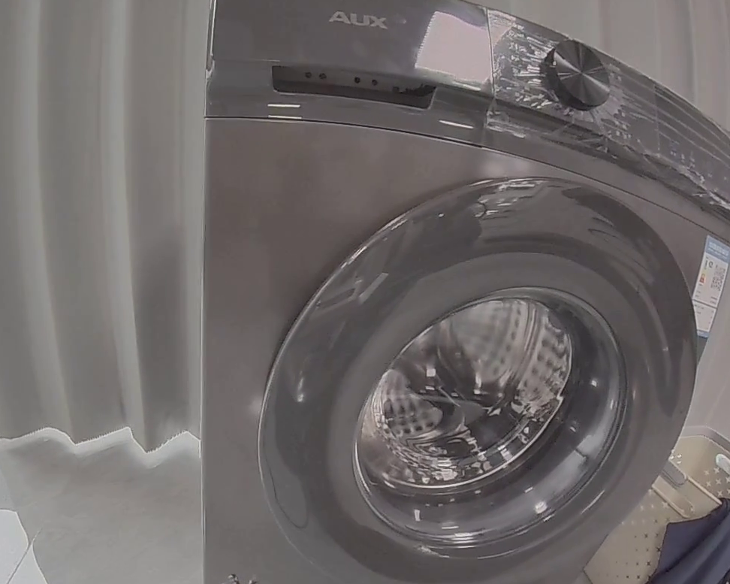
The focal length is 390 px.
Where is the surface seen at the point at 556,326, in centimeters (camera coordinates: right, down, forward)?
(22.3, 3.2, 45.7)

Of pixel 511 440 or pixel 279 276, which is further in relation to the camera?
pixel 511 440

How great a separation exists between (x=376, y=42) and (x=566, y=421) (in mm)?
457

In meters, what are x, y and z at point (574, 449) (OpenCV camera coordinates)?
(0.266, 0.174, 0.451)

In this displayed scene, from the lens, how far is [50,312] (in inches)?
27.70

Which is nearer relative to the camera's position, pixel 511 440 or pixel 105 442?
pixel 511 440

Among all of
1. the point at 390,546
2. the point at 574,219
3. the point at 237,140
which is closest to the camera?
the point at 237,140

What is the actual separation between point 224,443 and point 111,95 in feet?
2.471

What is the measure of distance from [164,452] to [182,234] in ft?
1.892

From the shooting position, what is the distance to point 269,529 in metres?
0.378

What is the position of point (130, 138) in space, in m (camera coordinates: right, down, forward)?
(-0.439, -0.331, 0.681)

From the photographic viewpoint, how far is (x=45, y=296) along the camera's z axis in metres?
0.698

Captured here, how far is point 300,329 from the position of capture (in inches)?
11.60

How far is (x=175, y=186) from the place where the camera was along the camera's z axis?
0.764m

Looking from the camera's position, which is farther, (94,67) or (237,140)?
(94,67)

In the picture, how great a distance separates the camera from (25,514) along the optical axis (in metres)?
0.531

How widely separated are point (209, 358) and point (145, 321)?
55.0 centimetres

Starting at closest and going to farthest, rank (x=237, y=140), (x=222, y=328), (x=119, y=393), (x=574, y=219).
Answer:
(x=237, y=140) < (x=222, y=328) < (x=574, y=219) < (x=119, y=393)

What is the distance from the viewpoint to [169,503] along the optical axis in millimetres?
707

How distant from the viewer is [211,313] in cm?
31.4

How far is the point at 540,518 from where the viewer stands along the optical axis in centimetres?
43.3

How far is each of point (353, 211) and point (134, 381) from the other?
74.5cm

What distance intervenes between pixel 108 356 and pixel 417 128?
865mm
